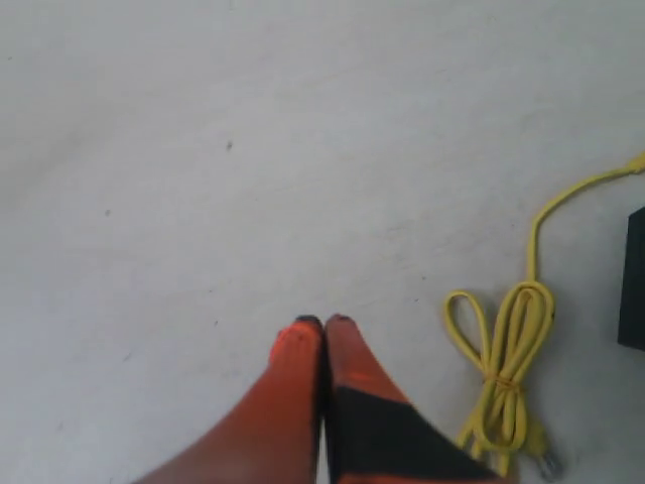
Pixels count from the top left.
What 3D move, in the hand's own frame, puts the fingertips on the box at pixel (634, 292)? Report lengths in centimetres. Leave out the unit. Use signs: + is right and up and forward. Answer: 17.4, -6.5, 14.7
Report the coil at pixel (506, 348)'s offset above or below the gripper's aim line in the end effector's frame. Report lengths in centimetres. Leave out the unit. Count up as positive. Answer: -8.9
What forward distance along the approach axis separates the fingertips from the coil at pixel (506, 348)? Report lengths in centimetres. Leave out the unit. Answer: 12.9
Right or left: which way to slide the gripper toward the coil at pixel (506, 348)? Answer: right
